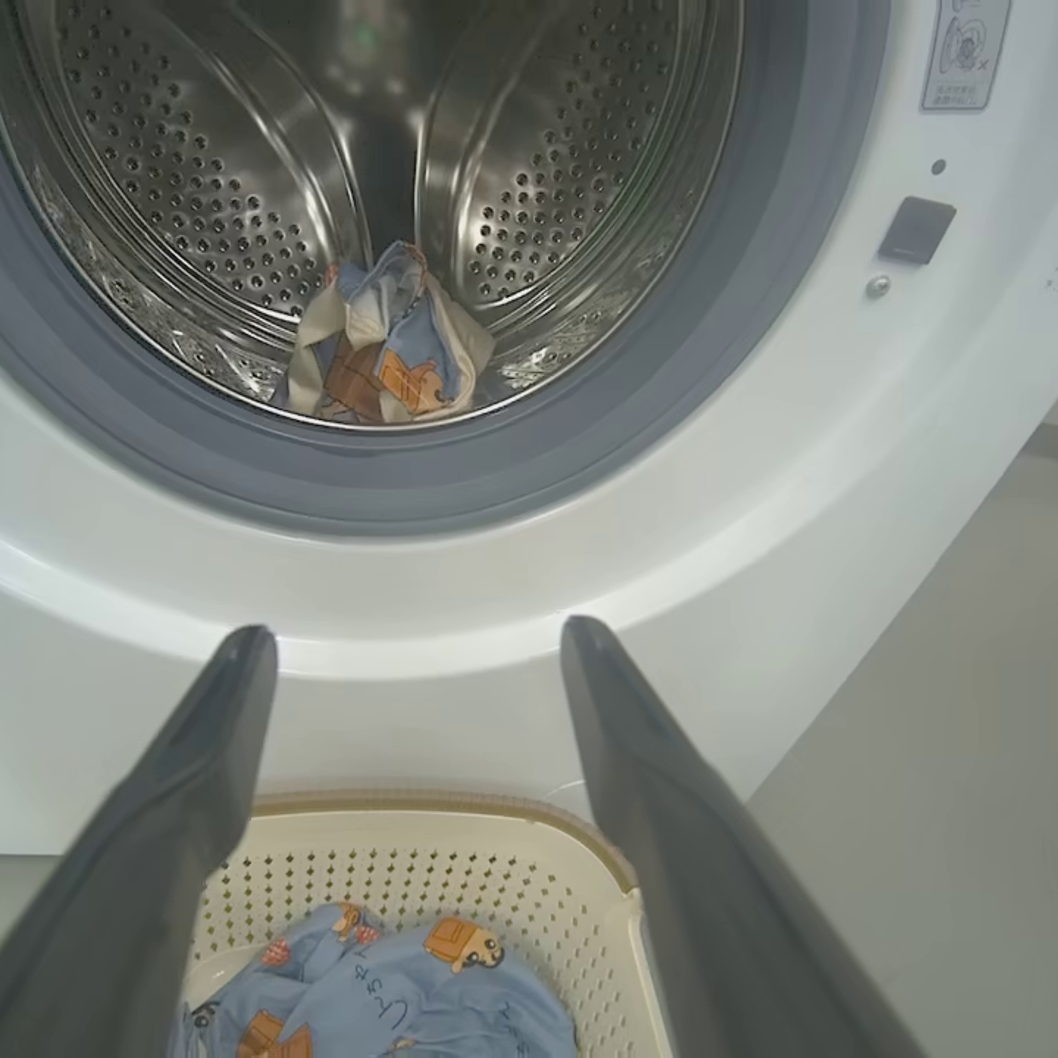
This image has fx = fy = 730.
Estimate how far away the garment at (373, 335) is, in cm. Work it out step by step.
Physical size ≈ 10.3 cm
Edges: (305, 313), (478, 370)
Size in pixels = √((478 - 305)² + (370 - 313)²) = 182 px
Distance from the camera = focal length × physical size / size in pixels = 730 × 10.3 / 182 = 41.3 cm
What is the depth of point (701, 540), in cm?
34.2
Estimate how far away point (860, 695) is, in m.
0.70
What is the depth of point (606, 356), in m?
0.32
